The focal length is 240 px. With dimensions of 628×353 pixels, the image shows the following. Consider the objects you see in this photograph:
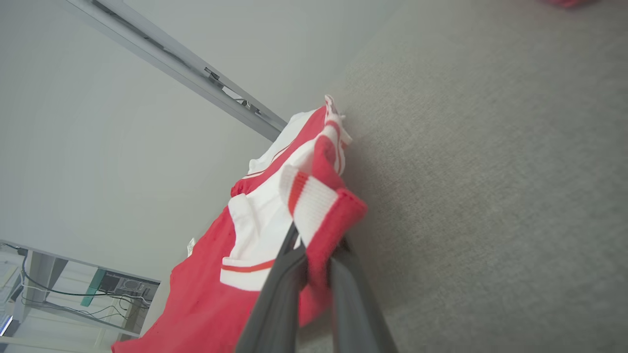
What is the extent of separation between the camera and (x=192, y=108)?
609 mm

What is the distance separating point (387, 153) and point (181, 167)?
71.8cm

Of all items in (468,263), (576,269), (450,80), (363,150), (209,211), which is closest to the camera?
(576,269)

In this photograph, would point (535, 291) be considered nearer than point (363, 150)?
Yes

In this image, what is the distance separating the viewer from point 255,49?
0.54 m

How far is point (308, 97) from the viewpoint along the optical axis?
2.068 ft

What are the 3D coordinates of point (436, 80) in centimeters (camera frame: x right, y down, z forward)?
(8.7, -8.1, 16.8)

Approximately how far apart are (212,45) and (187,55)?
0.210 feet

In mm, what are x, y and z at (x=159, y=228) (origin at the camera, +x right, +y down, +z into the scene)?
(-582, 124, 902)

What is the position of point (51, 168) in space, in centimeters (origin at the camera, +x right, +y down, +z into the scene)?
(-76.8, -8.0, 67.3)

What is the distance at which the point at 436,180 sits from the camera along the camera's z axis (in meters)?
0.13

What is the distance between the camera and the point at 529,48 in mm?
126

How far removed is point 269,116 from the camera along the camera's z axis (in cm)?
66.1

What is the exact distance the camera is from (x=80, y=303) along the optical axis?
1262 millimetres

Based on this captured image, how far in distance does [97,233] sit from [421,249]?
1.16m

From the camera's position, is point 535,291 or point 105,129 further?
point 105,129

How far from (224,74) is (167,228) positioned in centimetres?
62.8

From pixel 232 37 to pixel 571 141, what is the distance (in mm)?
607

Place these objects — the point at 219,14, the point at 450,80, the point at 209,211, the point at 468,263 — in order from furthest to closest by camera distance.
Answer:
1. the point at 209,211
2. the point at 219,14
3. the point at 450,80
4. the point at 468,263

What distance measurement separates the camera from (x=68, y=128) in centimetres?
60.2

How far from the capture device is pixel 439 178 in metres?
0.13

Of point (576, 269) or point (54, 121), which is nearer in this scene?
point (576, 269)

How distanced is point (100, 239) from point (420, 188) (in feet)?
3.89
